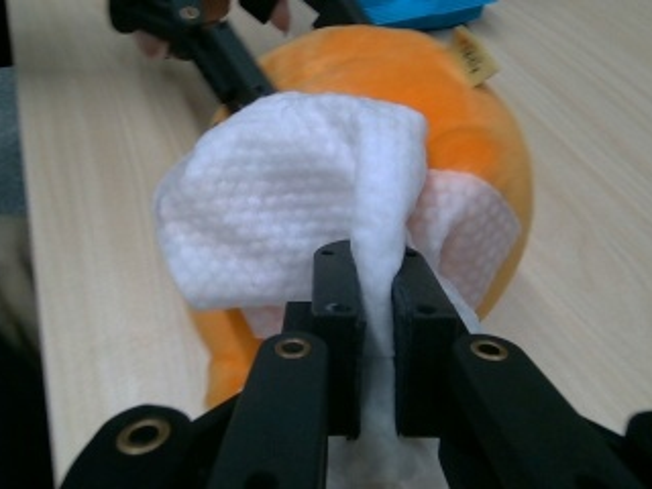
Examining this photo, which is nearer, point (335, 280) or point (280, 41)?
point (335, 280)

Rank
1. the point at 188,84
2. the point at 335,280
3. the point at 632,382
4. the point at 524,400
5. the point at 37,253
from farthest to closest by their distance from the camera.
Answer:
the point at 188,84, the point at 37,253, the point at 632,382, the point at 335,280, the point at 524,400

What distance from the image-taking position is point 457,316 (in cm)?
7.4

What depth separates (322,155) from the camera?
0.100 meters

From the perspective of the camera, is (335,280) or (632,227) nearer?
(335,280)

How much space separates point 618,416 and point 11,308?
0.337 metres

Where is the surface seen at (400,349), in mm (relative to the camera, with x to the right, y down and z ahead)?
(13, 19, 79)

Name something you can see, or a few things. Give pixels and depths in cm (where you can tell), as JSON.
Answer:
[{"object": "small tan label", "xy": [471, 56]}, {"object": "white wet wipe", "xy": [296, 204], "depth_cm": 10.2}]

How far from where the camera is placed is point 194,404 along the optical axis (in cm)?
17.2

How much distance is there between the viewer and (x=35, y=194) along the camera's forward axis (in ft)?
0.764

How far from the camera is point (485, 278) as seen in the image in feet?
0.439

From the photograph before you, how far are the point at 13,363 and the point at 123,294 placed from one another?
0.122 metres

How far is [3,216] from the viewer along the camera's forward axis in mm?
323

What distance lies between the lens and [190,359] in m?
0.183

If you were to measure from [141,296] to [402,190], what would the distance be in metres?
0.149

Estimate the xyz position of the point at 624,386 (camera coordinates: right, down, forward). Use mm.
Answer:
(120, 57, 179)

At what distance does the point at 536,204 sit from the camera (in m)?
0.233
